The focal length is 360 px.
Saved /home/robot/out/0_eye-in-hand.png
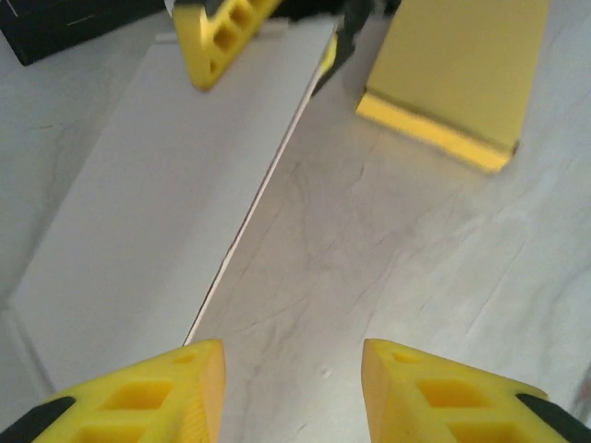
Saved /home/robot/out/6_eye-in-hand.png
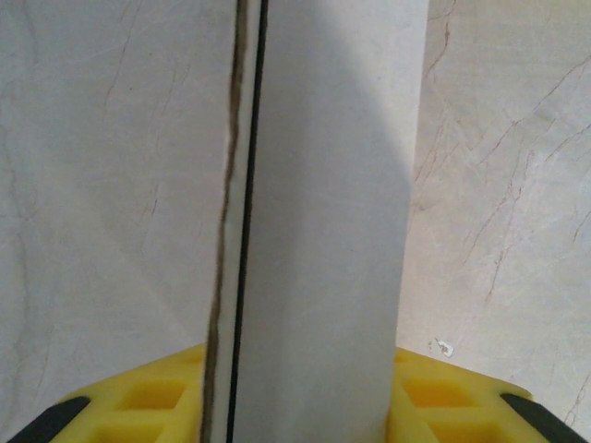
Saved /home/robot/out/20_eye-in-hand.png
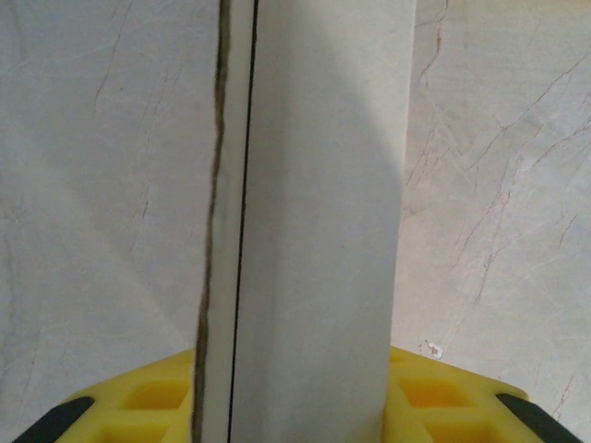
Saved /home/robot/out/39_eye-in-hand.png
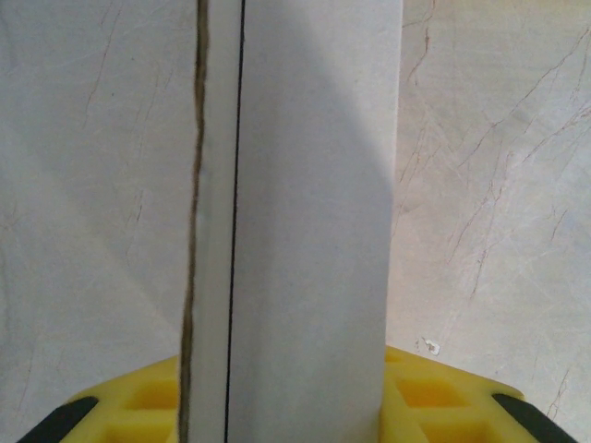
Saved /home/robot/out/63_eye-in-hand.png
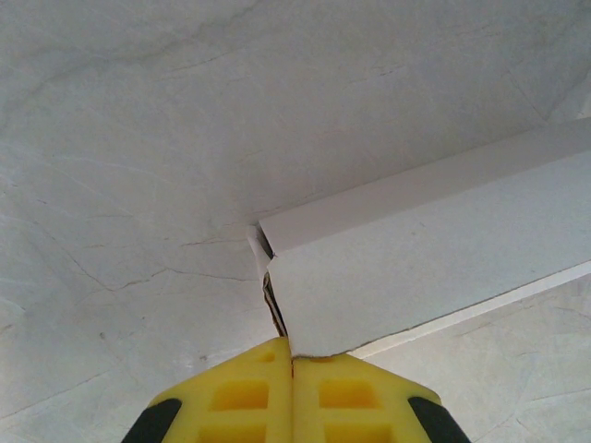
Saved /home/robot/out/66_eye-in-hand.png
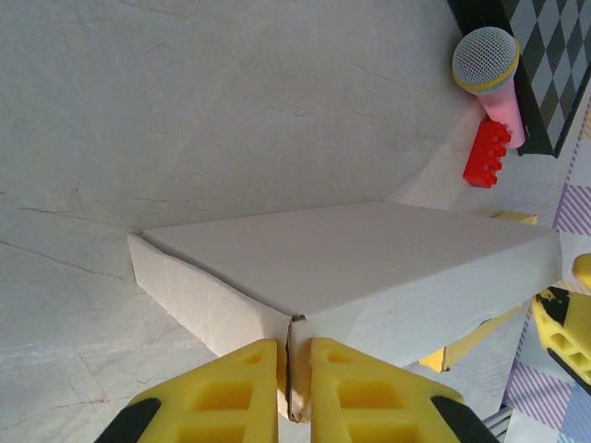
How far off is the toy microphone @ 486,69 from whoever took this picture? 0.297 m
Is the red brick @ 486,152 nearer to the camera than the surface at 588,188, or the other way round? the red brick @ 486,152
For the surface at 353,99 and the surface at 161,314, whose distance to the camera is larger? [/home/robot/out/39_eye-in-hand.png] the surface at 161,314
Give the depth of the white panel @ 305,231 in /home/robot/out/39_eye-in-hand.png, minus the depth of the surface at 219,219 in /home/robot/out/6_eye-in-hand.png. -0.125 m
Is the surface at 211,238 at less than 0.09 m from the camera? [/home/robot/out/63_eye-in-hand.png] no
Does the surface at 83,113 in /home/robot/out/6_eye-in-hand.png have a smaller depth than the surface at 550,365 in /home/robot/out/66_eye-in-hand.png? yes
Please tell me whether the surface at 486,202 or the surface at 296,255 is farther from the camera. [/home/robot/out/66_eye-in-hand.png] the surface at 486,202
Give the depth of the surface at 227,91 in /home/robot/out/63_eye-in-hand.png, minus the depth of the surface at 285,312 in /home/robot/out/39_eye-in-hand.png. 0.138 m
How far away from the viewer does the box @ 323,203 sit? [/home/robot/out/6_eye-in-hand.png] 0.055 m
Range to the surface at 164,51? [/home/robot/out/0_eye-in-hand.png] 0.204 m
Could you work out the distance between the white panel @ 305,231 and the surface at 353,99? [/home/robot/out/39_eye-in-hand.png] 0.025 m
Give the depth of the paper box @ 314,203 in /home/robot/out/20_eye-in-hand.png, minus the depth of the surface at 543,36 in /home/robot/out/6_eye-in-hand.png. -0.120 m
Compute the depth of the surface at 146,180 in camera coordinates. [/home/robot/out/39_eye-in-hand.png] 0.189 m
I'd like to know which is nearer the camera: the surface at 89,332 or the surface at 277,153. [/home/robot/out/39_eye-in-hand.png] the surface at 277,153
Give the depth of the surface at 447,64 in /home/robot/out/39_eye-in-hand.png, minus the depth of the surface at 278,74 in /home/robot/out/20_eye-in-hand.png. 0.127 m
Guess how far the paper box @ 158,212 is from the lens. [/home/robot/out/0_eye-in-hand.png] 0.156 m
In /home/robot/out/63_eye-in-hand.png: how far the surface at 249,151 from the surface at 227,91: 0.035 m
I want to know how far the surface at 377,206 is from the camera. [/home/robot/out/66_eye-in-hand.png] 0.267 m
